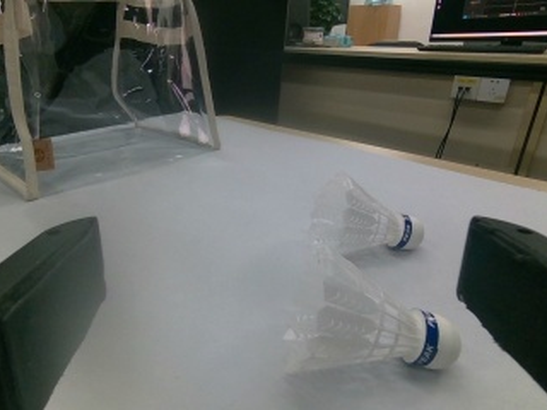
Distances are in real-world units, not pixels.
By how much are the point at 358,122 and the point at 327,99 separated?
0.166m

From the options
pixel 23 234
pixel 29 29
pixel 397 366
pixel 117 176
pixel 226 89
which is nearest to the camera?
pixel 397 366

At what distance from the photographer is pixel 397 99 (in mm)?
1392

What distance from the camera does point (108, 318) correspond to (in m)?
0.208

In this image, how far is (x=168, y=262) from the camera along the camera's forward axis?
26.1 cm

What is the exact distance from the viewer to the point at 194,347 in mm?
191

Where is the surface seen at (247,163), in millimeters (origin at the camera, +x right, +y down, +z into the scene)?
(-33, -51, 456)

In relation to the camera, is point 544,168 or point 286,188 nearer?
point 286,188

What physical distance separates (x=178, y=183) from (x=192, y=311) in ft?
0.671

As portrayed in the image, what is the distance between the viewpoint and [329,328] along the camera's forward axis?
17.0 cm

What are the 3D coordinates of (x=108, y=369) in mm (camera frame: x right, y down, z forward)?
(-81, 81, 176)

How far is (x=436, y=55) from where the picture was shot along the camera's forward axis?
1.266m

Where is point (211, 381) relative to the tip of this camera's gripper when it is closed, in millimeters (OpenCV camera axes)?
(-30, 77, 60)

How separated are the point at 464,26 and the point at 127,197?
161.9 cm

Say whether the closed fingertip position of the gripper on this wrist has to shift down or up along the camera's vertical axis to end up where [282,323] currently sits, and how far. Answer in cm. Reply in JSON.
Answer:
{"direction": "down", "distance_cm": 6.1}

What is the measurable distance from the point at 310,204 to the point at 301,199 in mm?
15

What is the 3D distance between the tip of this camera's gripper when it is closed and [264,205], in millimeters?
235

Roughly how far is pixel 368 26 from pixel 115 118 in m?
2.325

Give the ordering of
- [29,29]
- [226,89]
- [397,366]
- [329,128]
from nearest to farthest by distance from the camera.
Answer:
[397,366], [29,29], [226,89], [329,128]

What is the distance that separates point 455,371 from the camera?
184 millimetres

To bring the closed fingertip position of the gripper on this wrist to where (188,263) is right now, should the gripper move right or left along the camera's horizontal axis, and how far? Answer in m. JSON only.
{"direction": "left", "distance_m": 0.061}

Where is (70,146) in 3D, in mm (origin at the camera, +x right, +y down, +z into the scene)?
(-282, -82, 496)

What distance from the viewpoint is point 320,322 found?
170 mm

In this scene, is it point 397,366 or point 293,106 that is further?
point 293,106

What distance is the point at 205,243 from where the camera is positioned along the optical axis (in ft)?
0.941

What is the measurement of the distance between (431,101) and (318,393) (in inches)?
52.79

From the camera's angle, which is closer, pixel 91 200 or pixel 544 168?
pixel 91 200
